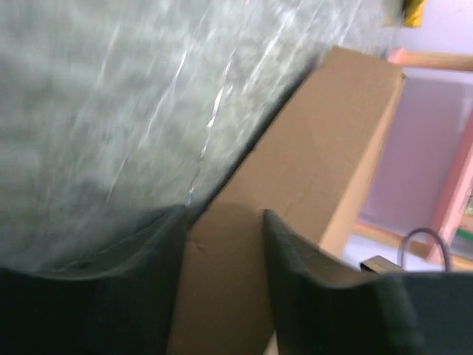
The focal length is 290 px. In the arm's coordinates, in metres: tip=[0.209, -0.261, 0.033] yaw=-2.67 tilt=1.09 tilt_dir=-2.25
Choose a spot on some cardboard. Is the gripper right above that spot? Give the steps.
Cardboard: pixel (307, 170)
Going straight down, the gripper lands at: (190, 201)
Error right in the image ~ 0.059 m
Error up in the image ~ 0.006 m
Image right, in the arm's axes = (cos(yaw), sin(yaw)) = (cos(-2.67), sin(-2.67)) = (-0.891, -0.454)
Image up, in the arm's axes = (-sin(yaw), cos(yaw)) = (0.454, -0.891)
Move = error right * image right + error up * image up = 0.059 * (-0.891, -0.454) + 0.006 * (0.454, -0.891) = (-0.050, -0.032) m
Goal = tip + move = (0.209, -0.261) + (-0.050, -0.032) = (0.159, -0.293) m
Distance to move = sqrt((-0.050)**2 + (-0.032)**2) = 0.059 m
Lined up (within 0.02 m)? 0.059 >= 0.02, so no
